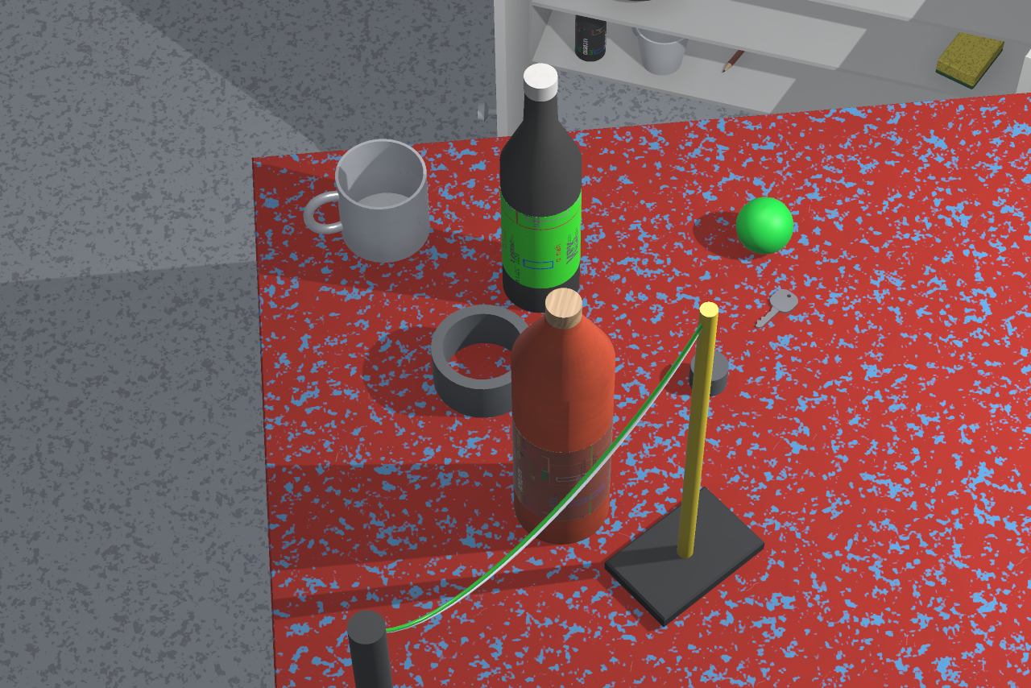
Please report the distance between the lens and the bottle at <561, 420>. Report lengths in feet. A rough figure will do. Answer in a sentence.
The bottle at <561, 420> appears at a camera distance of 6 feet.
Camera-to-mug at <378, 201> range? Report lengths in feet. A rough figure will do. Answer in a sentence.
Relative to the camera, the mug at <378, 201> sits at a depth of 8 feet.
Is it more than 10 feet from the camera to the key at <779, 305>?
No.
Please report the distance between the lens and the spot at <676, 362>. Report lengths in feet. A rough figure will do. Answer in a sentence.
The estimated depth of the spot at <676, 362> from the camera is 6 feet.
Find the distance between the spot at <828, 225> and the camera. Report lengths in feet. A rough figure will do. Answer in a sentence.
The image puts the spot at <828, 225> at a depth of 7 feet.
Does the ball at <764, 225> fall at a range of less than 10 feet from the camera?
Yes.
What depth would a depth sensor at the camera report for the spot at <544, 30>? Report lengths in feet. A rough figure will do. Answer in a sentence.
The estimated depth of the spot at <544, 30> from the camera is 12 feet.
Find the depth of the spot at <428, 174>. Report lengths in feet. A rough figure will do. Answer in a sentence.
The distance between the lens and the spot at <428, 174> is 8 feet.
